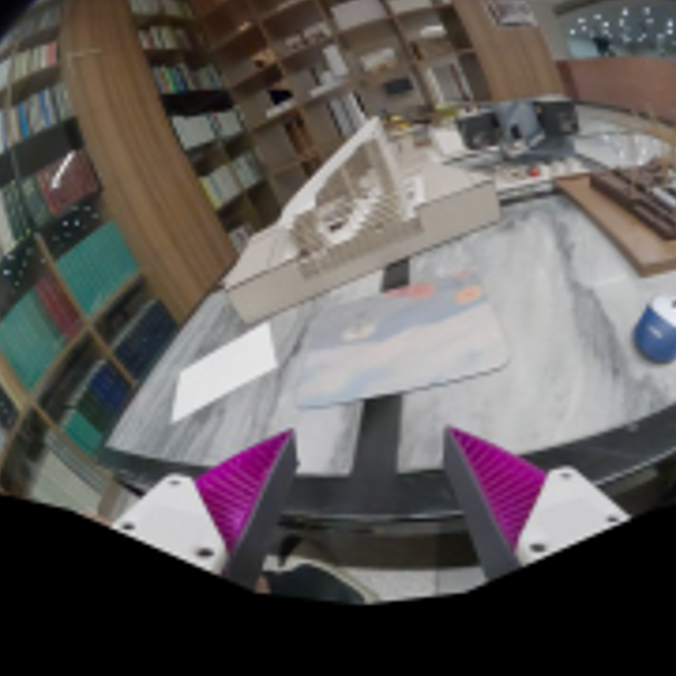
> If you stretched a string from point <486, 197> straight to point <185, 234>, how long would it be? Roughly is fine.
1.7 m
> distance from camera to point <264, 129>? Roughly is fine.
2.8 m
> Who's farther from the camera here, point <441, 520> or point <185, 234>?
point <185, 234>
> How far away from the viewer does point <178, 298> sit? Roughly is fine.
1.6 m
